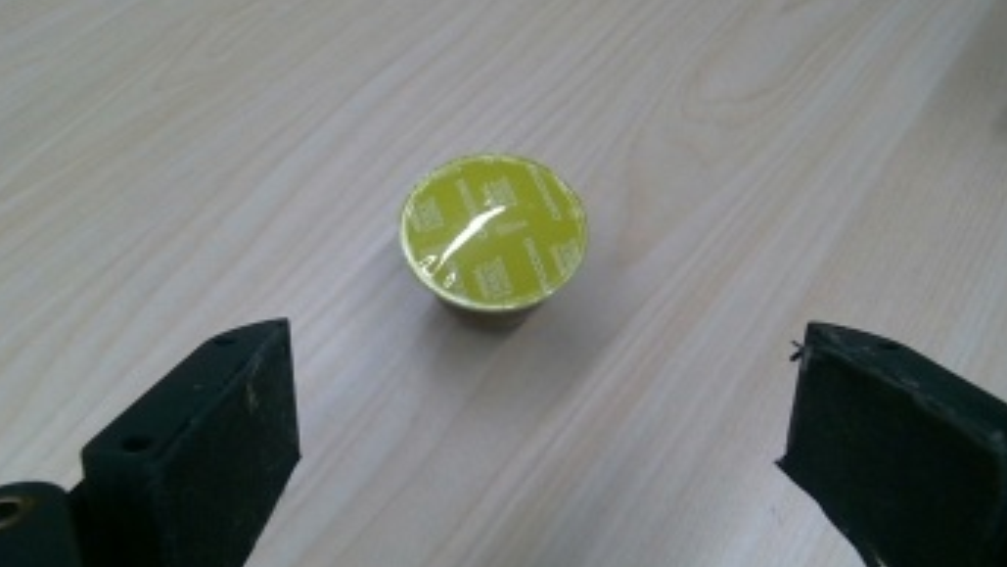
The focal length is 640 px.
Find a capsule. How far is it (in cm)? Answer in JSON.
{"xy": [494, 233], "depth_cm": 17.8}
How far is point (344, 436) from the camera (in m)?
0.19
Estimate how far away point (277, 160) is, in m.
0.24
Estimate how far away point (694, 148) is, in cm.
24.3
